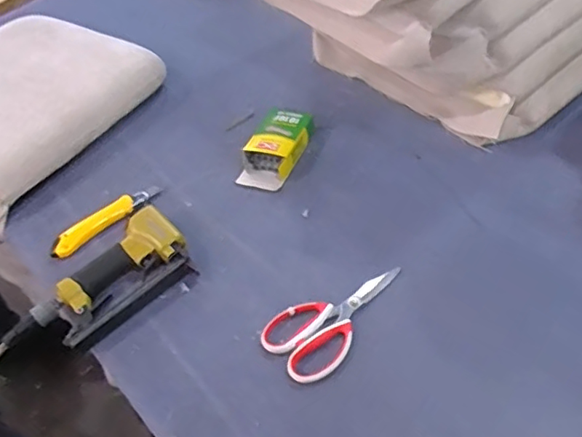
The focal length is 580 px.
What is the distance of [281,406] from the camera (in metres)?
0.643

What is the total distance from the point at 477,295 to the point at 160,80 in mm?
702

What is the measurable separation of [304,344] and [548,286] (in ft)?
0.995

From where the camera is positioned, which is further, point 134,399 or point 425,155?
point 425,155

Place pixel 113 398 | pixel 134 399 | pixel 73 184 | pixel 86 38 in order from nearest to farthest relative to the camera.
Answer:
pixel 134 399
pixel 73 184
pixel 86 38
pixel 113 398

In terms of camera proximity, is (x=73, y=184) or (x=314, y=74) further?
(x=314, y=74)

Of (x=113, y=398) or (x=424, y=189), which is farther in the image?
(x=113, y=398)

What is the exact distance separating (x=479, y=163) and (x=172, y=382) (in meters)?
0.532

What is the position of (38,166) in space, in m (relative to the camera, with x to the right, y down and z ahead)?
(-0.422, -0.087, 0.973)

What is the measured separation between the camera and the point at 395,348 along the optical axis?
0.668 metres

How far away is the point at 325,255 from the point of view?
0.790 m

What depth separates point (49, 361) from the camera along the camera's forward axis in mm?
1574

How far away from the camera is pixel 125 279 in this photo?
790 millimetres

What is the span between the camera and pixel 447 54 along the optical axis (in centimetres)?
84.6

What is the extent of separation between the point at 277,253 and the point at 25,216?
42.9 cm

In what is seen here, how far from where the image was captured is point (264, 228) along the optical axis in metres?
0.848

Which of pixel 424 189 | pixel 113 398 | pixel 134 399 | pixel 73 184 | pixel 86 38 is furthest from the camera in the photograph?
pixel 113 398

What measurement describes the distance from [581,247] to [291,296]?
0.372 m

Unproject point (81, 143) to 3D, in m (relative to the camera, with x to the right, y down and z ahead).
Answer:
(-0.364, -0.130, 1.011)

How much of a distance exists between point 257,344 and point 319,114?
45.9 centimetres

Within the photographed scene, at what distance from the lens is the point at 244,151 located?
0.936 m

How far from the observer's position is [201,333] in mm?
729

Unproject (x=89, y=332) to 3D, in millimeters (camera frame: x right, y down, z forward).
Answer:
(-253, 143, 727)
